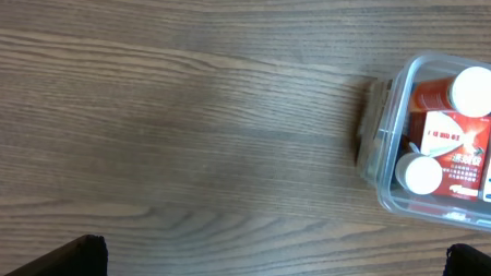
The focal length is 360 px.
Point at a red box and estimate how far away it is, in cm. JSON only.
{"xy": [448, 134], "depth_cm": 34.7}
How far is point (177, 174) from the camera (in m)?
0.36
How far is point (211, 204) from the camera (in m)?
0.37
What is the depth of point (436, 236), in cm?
39.6
